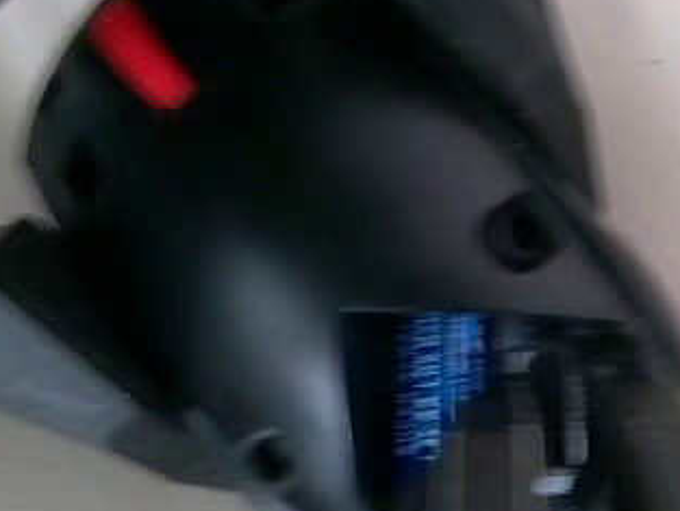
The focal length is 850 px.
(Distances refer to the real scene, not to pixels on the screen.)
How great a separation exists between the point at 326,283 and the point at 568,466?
1.45 inches

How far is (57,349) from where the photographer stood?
11.0 centimetres

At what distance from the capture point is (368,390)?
0.344 ft

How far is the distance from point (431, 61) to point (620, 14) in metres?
0.035

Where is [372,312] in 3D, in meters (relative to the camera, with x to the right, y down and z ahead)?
(0.004, 0.007, 0.101)

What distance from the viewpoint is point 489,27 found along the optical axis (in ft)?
0.345

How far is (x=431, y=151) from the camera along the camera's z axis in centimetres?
10.6

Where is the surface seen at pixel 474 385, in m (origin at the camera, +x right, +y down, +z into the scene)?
(0.016, 0.016, 0.102)

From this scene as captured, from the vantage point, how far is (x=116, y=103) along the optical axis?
11.9 cm

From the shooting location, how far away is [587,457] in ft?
0.325

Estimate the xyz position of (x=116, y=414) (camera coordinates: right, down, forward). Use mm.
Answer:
(-29, 21, 115)

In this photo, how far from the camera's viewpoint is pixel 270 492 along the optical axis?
11.0 cm

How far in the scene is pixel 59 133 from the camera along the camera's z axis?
0.412 ft

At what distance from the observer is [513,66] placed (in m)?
0.107

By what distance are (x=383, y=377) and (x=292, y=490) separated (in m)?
0.019

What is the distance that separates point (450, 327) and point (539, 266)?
0.013 metres

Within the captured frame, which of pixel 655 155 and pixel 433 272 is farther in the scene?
pixel 655 155
